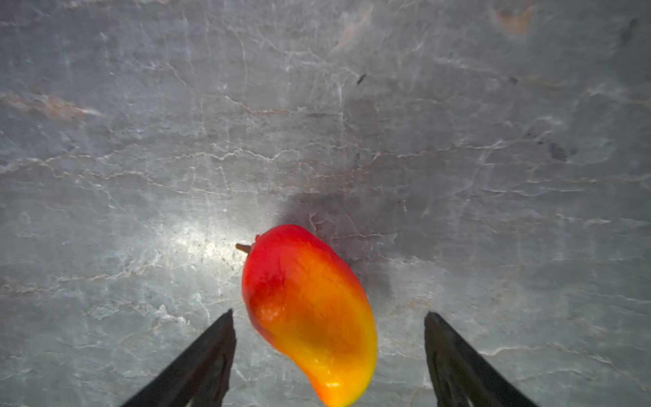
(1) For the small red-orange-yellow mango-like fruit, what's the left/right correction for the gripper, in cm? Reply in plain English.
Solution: The lateral move that lines the hand up with the small red-orange-yellow mango-like fruit is 0.7 centimeters left.
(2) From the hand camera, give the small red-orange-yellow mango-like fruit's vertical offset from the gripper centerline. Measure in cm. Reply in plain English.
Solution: Relative to where the jaws point in the wrist view, the small red-orange-yellow mango-like fruit is 0.8 centimeters up.
